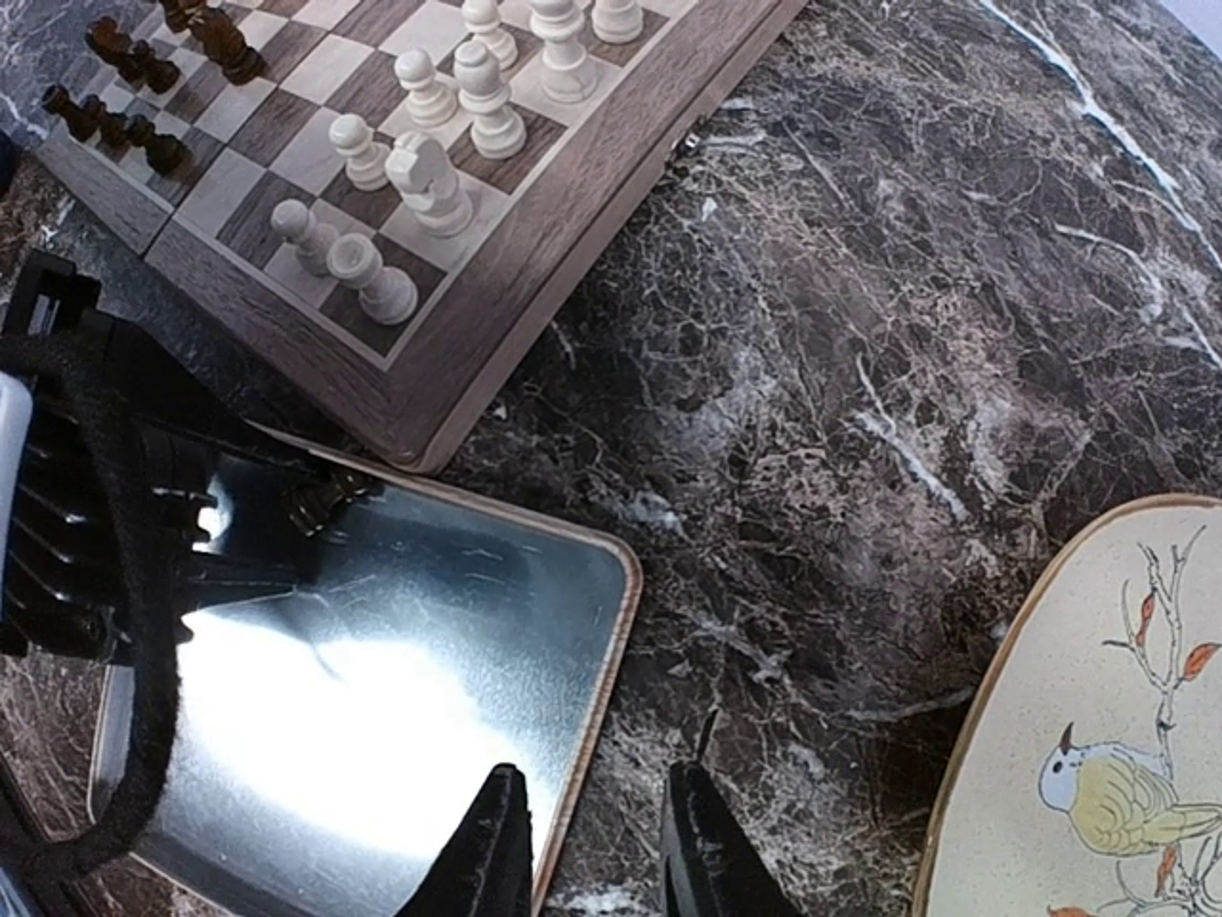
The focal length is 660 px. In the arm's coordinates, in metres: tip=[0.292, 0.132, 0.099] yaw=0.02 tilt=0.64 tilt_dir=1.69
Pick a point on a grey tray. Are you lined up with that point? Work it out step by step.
Grey tray: at (451, 644)
Where the gripper would land if it went straight down: (620, 698)
Gap right in the picture ≈ -0.050 m
Gap up in the picture ≈ 0.015 m
Picture right, in the arm's axes = (cos(yaw), sin(yaw)) = (cos(0.02), sin(0.02)) = (1.000, 0.020)
Picture up, in the arm's axes = (-sin(yaw), cos(yaw)) = (-0.020, 1.000)
Move = gap right * picture right + gap up * picture up = -0.050 * (1.000, 0.020) + 0.015 * (-0.020, 1.000) = (-0.050, 0.014) m
Goal = tip + move = (0.292, 0.132) + (-0.050, 0.014) = (0.242, 0.146) m
Length of the move = sqrt((-0.050)^2 + 0.014^2) = 0.052 m
Lined up (within 0.02 m)? 0.052 >= 0.02, so no
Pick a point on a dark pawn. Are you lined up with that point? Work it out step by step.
Dark pawn: at (163, 148)
Where the gripper would land if it went straight down: (620, 698)
Gap right in the picture ≈ -0.170 m
Gap up in the picture ≈ 0.188 m
Picture right, in the arm's axes = (cos(yaw), sin(yaw)) = (cos(0.02), sin(0.02)) = (1.000, 0.020)
Picture up, in the arm's axes = (-sin(yaw), cos(yaw)) = (-0.020, 1.000)
Move = gap right * picture right + gap up * picture up = -0.170 * (1.000, 0.020) + 0.188 * (-0.020, 1.000) = (-0.174, 0.185) m
Goal = tip + move = (0.292, 0.132) + (-0.174, 0.185) = (0.118, 0.317) m
Length of the move = sqrt((-0.174)^2 + 0.185^2) = 0.254 m
Lined up (within 0.02 m)? 0.254 >= 0.02, so no
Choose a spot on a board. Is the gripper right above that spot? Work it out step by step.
Board: at (409, 386)
Where the gripper would land if it went straight down: (620, 698)
Gap right in the picture ≈ -0.057 m
Gap up in the picture ≈ 0.087 m
Picture right, in the arm's axes = (cos(yaw), sin(yaw)) = (cos(0.02), sin(0.02)) = (1.000, 0.020)
Picture up, in the arm's axes = (-sin(yaw), cos(yaw)) = (-0.020, 1.000)
Move = gap right * picture right + gap up * picture up = -0.057 * (1.000, 0.020) + 0.087 * (-0.020, 1.000) = (-0.059, 0.086) m
Goal = tip + move = (0.292, 0.132) + (-0.059, 0.086) = (0.233, 0.218) m
Length of the move = sqrt((-0.059)^2 + 0.086^2) = 0.104 m
Lined up (within 0.02 m)? 0.104 >= 0.02, so no
